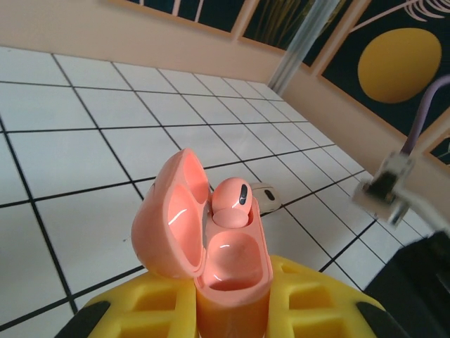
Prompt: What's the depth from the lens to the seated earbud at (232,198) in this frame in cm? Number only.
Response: 9.7

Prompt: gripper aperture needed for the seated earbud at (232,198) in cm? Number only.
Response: 1.5

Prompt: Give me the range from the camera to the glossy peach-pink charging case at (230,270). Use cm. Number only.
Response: 7.7

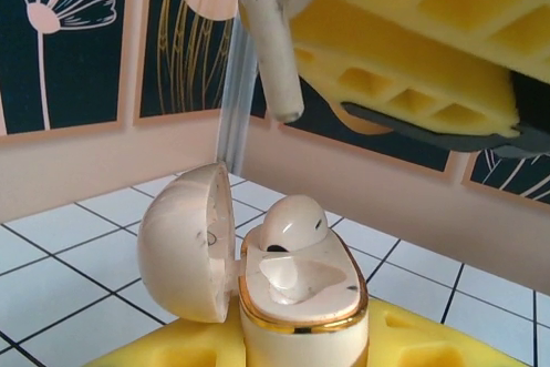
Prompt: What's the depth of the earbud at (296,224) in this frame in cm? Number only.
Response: 8.6

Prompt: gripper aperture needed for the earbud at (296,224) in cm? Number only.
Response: 1.3

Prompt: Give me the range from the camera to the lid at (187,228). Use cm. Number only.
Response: 6.8

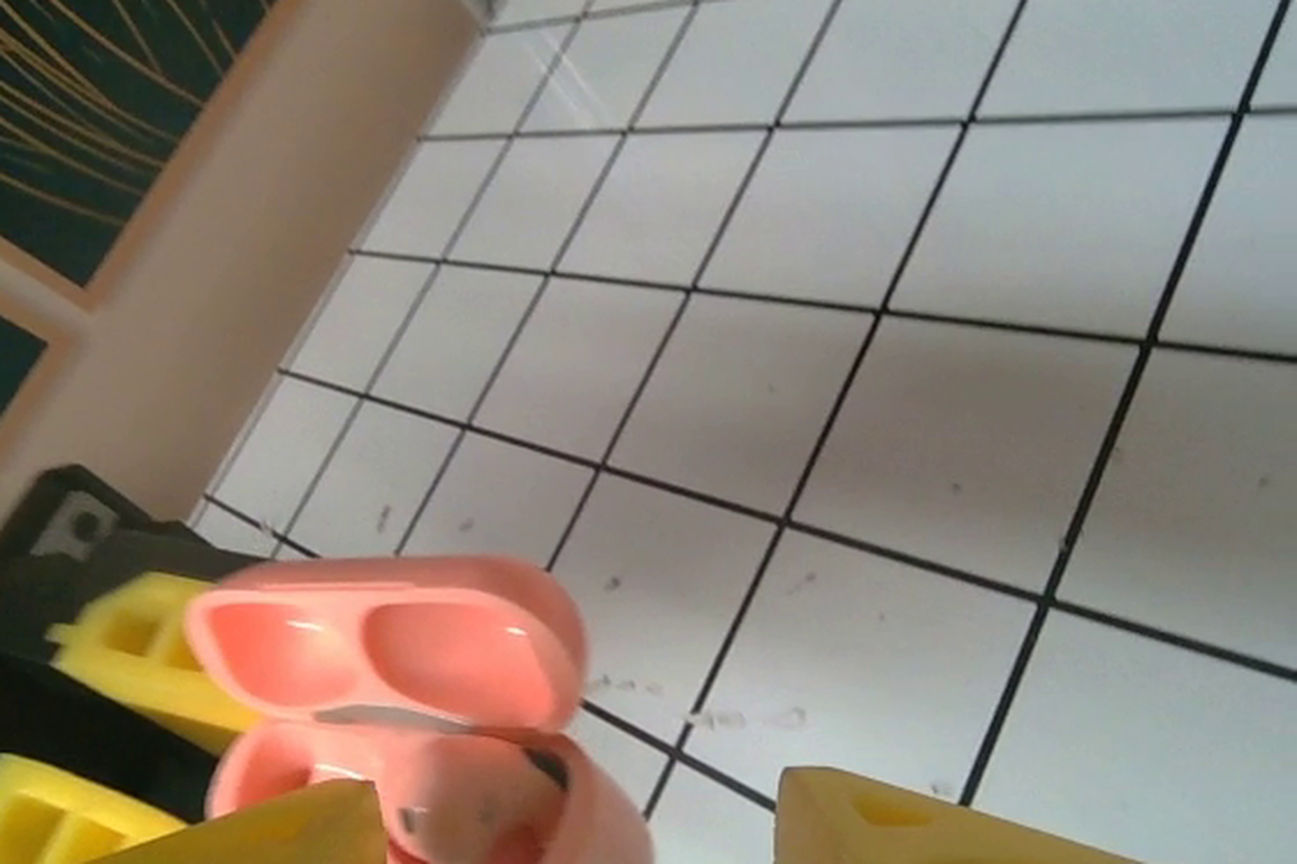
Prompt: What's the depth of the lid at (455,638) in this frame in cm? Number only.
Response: 10.8

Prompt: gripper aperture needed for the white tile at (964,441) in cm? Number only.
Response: 9.2

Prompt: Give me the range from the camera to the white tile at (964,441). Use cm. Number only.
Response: 33.9

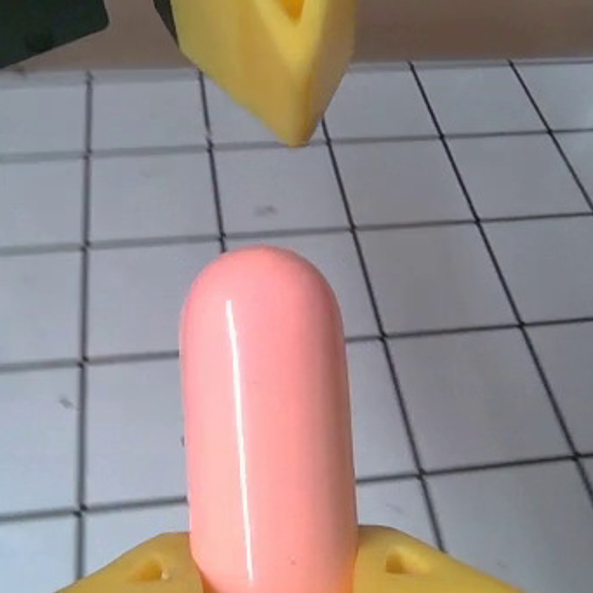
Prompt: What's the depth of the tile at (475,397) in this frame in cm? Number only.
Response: 44.5

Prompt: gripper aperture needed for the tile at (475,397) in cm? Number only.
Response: 9.3

